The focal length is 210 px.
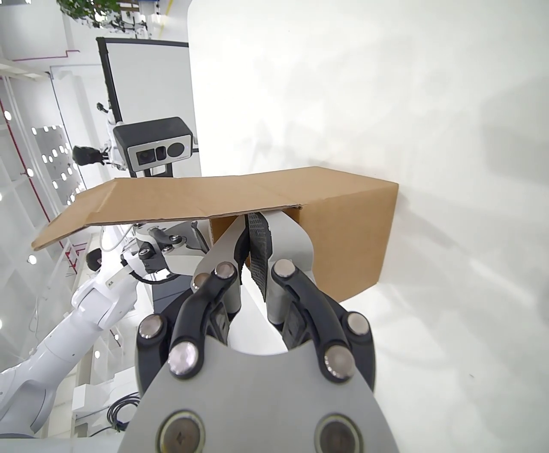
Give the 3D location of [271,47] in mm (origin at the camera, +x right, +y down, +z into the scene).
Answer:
(10, -189, 218)

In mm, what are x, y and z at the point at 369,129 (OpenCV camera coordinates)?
(75, -63, 140)

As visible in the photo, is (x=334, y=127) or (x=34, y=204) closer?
(x=334, y=127)

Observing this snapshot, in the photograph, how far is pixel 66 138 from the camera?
15.379 feet

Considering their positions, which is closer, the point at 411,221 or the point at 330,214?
the point at 330,214

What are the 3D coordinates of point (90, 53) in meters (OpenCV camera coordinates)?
(-3.852, -3.739, 4.308)

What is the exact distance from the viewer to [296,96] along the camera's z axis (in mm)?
202

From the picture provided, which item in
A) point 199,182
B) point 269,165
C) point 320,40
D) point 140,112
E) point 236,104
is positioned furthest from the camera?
point 140,112

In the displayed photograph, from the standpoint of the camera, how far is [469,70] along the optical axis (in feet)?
0.28

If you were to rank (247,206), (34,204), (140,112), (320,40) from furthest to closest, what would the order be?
(34,204) > (140,112) > (320,40) > (247,206)

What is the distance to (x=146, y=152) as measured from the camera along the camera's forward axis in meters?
0.19

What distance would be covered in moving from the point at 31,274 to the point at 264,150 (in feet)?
20.93

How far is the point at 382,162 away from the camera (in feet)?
0.45

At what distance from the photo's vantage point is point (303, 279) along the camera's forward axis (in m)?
0.08

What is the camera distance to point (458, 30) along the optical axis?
0.08 metres

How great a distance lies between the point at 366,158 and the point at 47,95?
274.36 inches

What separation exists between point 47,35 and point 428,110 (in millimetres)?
7046

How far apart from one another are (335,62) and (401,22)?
0.05 meters

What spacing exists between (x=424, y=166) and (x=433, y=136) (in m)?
0.02

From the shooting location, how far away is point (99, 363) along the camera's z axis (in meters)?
3.84

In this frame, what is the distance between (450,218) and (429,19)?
0.346ft

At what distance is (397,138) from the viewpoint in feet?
0.41

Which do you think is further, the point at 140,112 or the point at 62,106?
the point at 62,106
